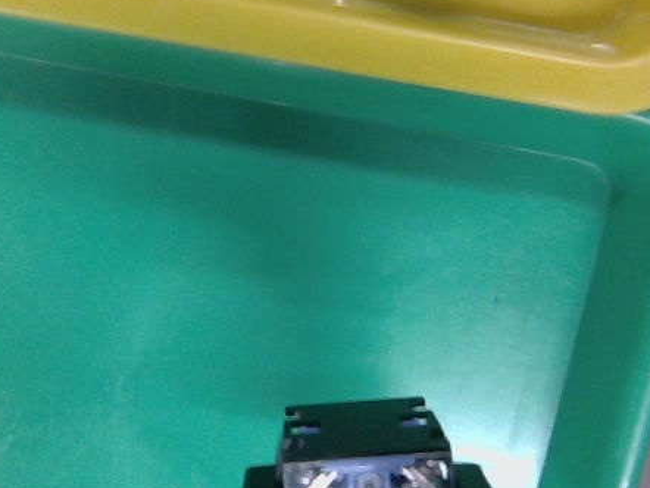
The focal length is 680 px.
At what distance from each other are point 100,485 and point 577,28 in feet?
0.72

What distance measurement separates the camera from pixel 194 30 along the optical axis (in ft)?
0.62

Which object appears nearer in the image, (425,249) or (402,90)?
(402,90)

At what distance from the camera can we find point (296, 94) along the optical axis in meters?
0.21

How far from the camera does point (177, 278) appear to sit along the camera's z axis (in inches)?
8.98

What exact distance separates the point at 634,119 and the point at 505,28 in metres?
0.04

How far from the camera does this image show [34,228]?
0.749 ft

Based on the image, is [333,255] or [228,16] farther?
[333,255]

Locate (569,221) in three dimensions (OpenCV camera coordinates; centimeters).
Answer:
(7.8, -0.7, 21.9)

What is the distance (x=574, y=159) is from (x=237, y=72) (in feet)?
0.35

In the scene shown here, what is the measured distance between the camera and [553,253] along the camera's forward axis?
0.22 meters

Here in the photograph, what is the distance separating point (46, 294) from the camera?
23.1cm

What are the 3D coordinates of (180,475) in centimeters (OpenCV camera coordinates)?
(-5.1, 8.2, 23.8)

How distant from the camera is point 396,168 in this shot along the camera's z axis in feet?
0.72

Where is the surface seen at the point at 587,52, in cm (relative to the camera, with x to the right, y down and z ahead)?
(7.2, -5.3, 19.0)

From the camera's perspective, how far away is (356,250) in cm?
22.3

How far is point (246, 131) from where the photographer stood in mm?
220

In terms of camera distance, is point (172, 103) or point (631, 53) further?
point (172, 103)

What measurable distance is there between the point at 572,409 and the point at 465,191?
0.08 meters

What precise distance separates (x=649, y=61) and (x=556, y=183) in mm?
46

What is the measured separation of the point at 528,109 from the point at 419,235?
0.169ft
